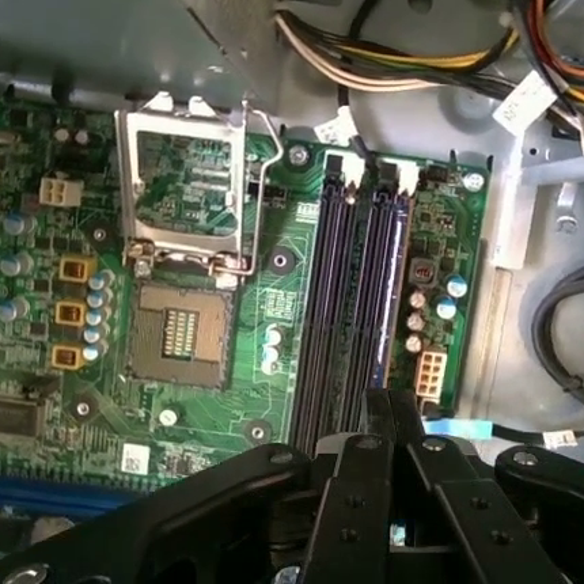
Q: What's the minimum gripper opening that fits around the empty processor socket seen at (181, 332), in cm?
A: 4.1 cm
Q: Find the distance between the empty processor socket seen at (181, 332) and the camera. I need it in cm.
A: 22.4 cm
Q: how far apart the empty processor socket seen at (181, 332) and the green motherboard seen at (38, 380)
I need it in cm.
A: 6.5 cm
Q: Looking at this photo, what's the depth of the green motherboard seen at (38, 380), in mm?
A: 225 mm
